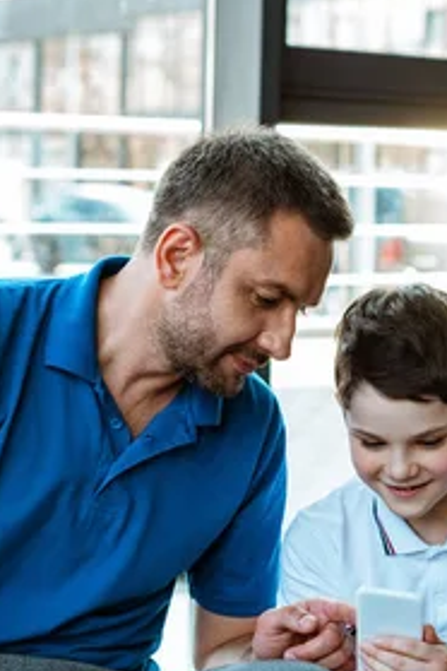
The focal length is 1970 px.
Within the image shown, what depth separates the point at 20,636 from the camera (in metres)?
2.29

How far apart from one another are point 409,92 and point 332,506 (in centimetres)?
260

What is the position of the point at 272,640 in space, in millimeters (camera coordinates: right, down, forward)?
(57, 354, 2272)

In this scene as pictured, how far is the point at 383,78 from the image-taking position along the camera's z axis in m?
4.77

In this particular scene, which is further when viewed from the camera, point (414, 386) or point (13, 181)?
point (13, 181)

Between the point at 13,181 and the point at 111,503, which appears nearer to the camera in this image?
the point at 111,503

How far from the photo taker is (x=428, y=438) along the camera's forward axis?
222 centimetres

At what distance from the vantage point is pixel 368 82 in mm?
4736

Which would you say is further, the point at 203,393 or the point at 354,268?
the point at 354,268

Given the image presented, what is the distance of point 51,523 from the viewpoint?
228 centimetres

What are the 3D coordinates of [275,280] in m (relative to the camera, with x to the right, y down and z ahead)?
(0.06, -0.06, 2.21)

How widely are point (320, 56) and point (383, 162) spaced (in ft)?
1.48

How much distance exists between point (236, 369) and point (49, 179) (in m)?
2.26

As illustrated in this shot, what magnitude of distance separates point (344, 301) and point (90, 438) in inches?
111

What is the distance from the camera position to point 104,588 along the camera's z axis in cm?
230

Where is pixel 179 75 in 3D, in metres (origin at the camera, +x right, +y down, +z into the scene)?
(-0.10, -0.59, 4.55)

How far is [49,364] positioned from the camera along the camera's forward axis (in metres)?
2.29

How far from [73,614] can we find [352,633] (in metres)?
0.33

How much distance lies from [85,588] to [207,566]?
0.22m

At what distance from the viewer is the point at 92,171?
4494 millimetres

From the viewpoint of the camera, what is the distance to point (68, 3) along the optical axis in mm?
4417
